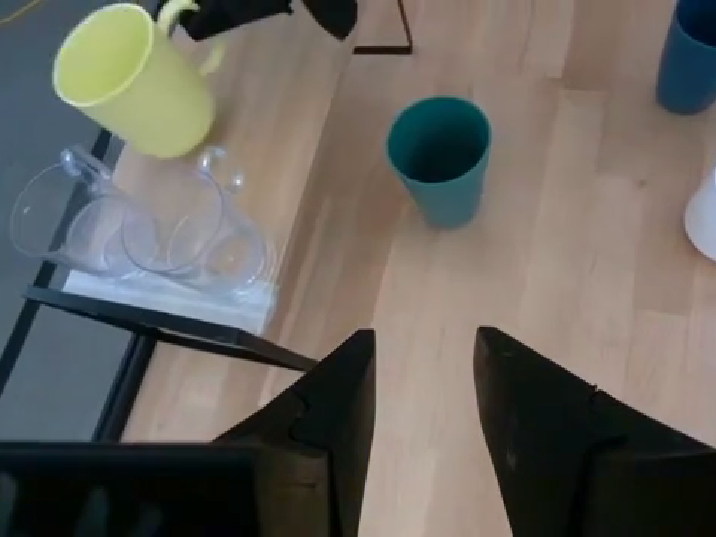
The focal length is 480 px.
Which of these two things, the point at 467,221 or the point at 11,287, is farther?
the point at 11,287

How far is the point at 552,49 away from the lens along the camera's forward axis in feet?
1.760

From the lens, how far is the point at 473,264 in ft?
1.565

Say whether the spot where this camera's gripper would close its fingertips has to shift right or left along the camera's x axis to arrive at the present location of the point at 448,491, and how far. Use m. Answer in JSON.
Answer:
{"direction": "right", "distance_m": 0.065}

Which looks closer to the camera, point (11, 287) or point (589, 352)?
point (589, 352)

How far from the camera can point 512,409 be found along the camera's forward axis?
7.8cm

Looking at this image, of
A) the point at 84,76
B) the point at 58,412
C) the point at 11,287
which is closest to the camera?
the point at 84,76

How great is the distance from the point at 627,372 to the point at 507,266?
0.140 meters

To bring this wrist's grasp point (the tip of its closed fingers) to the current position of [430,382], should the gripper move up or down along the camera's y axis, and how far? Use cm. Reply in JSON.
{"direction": "down", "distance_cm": 8.7}

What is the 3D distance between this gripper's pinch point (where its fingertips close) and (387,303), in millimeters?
380

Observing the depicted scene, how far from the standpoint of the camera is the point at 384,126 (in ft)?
1.846

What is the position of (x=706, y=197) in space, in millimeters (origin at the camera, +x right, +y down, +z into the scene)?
(279, -57, 374)

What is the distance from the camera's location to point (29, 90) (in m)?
1.984

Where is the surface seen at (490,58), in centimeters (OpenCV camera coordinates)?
(15.3, -24.3, 55.4)

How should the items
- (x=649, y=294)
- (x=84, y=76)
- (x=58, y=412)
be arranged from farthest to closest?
1. (x=58, y=412)
2. (x=649, y=294)
3. (x=84, y=76)

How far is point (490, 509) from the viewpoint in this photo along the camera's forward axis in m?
0.401

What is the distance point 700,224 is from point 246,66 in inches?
16.56

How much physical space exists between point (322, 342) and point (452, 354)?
13.1 centimetres

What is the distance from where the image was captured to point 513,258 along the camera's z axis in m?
0.468

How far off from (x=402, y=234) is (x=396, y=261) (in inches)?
1.20

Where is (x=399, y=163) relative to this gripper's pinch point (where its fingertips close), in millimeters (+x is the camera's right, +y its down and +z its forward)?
(22, -112, 312)

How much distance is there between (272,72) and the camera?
43.8cm

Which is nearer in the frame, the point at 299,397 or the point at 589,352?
the point at 299,397

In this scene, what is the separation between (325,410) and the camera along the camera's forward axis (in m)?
0.070

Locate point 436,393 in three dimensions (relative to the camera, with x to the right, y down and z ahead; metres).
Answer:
(0.073, 0.116, 0.446)

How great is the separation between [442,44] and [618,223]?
300 mm

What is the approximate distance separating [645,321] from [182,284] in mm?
395
